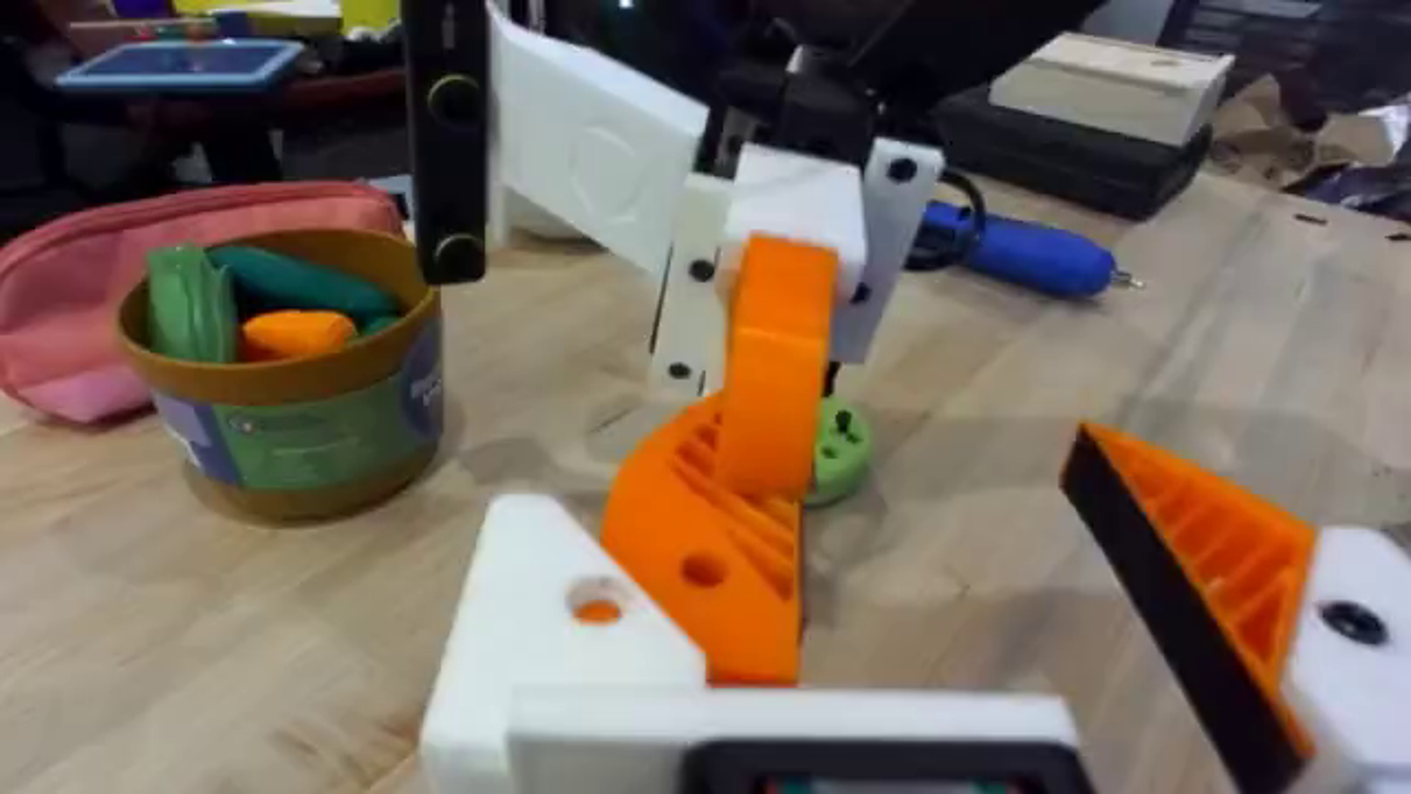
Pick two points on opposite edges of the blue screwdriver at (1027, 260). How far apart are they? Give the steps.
Physical span: about 4.7 cm
Endpoints: (1023, 286), (1034, 223)
Span in the image = sqrt((1034 - 1023)^2 + (286 - 223)^2) = 64 px
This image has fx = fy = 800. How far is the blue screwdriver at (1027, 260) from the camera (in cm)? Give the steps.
Distance from the camera = focal length * physical span / span in the image = 800 * 4.7 / 64 = 58.8 cm
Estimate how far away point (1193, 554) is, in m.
0.134
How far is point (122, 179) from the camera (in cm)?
167.8
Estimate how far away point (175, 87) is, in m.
1.215
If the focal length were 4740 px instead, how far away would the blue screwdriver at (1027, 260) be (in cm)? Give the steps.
Distance from the camera = focal length * physical span / span in the image = 4740 * 4.7 / 64 = 348.1 cm
